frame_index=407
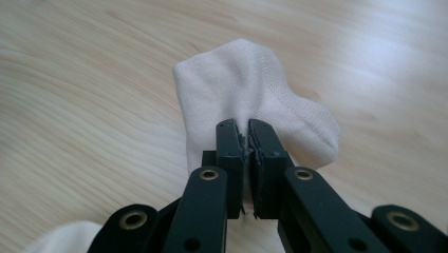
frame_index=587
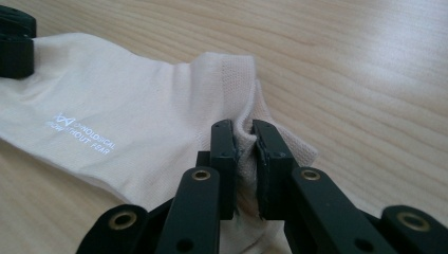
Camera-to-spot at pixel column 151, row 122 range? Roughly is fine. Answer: 109 mm
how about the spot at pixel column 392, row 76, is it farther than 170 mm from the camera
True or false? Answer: false
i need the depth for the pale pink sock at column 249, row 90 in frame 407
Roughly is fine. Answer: 120 mm
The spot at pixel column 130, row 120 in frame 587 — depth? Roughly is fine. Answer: 110 mm
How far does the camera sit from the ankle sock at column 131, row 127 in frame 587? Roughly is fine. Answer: 107 mm
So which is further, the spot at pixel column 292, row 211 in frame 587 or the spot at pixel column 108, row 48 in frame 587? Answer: the spot at pixel column 108, row 48 in frame 587
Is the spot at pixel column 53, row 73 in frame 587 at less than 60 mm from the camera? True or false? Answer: false
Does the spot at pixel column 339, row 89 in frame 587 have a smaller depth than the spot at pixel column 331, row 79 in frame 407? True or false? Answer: true
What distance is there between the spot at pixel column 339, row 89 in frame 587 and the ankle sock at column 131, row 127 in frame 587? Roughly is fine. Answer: 114 mm
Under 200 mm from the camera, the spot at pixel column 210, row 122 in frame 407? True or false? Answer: true
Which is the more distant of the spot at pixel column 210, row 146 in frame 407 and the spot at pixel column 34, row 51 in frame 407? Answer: the spot at pixel column 34, row 51 in frame 407
